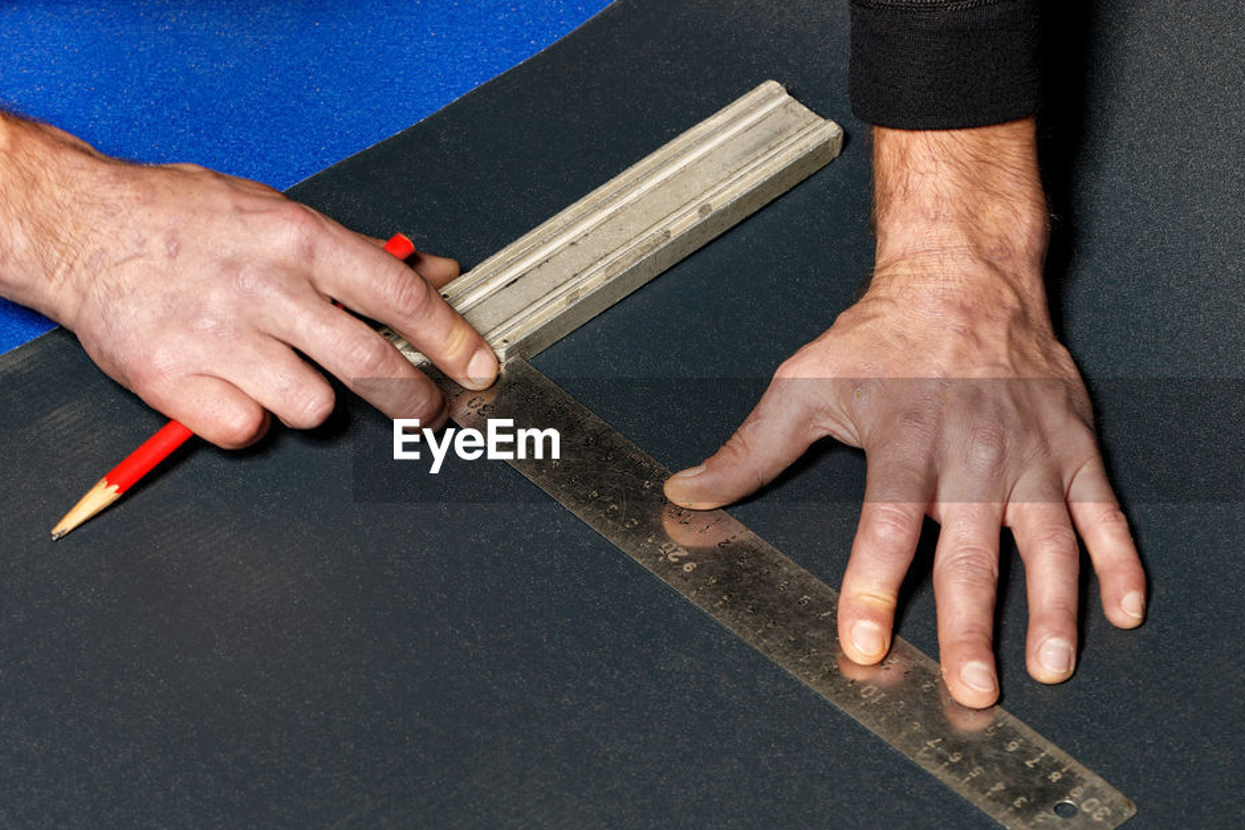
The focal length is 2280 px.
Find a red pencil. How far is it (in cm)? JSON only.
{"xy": [159, 447], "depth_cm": 86.5}
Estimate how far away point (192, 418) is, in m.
0.856
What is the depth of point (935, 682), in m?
0.811
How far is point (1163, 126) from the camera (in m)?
1.007
